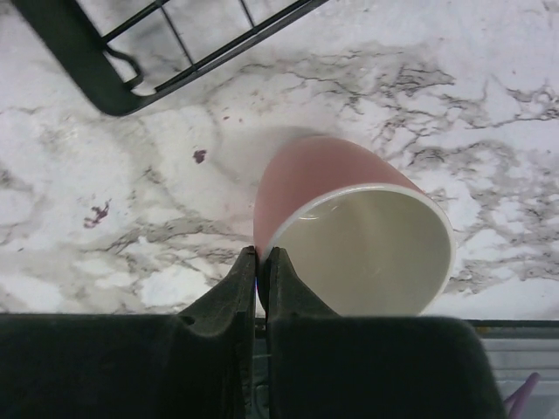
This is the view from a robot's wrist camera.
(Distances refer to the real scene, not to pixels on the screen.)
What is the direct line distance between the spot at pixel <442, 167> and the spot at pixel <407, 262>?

Around 114mm, point to point.

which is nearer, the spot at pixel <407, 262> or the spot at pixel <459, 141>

That would be the spot at pixel <407, 262>.

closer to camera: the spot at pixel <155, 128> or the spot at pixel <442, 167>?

The spot at pixel <155, 128>, I think.

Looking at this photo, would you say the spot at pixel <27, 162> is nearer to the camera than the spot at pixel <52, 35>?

no

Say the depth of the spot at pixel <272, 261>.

126mm, roughly.

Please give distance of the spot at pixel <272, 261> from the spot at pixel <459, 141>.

Around 186mm.

